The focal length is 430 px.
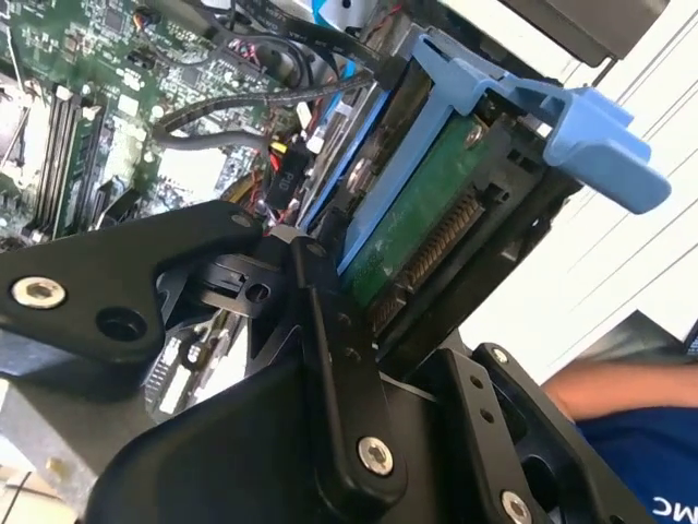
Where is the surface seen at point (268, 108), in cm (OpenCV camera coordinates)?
(-6.0, -11.5, 32.7)

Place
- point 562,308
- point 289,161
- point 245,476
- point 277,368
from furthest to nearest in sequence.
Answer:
1. point 562,308
2. point 289,161
3. point 277,368
4. point 245,476

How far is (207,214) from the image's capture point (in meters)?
0.105

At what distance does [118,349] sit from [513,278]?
408 mm

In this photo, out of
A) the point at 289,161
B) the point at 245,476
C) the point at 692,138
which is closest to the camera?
the point at 245,476

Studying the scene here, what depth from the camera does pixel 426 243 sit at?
9.9 cm

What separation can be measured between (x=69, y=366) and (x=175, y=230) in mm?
39

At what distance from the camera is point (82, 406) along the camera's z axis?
6.5 centimetres

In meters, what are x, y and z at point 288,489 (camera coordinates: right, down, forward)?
(-0.009, 0.033, 0.062)

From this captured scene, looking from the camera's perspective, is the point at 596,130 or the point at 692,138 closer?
the point at 596,130

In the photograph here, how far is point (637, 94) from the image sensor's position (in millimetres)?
321

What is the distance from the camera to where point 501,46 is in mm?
168

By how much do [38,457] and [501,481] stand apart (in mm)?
73

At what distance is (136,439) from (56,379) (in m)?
0.016

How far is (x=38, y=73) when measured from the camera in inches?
12.73

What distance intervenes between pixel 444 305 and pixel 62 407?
0.076 metres

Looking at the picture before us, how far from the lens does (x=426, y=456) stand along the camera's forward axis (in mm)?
81

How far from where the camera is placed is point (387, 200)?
4.61 inches

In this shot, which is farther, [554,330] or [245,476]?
[554,330]

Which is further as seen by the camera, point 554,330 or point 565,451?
point 554,330

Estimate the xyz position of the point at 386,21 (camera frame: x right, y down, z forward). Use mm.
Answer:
(20, -123, 220)

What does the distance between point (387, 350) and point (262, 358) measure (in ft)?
0.103

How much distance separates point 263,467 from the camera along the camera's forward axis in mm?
63
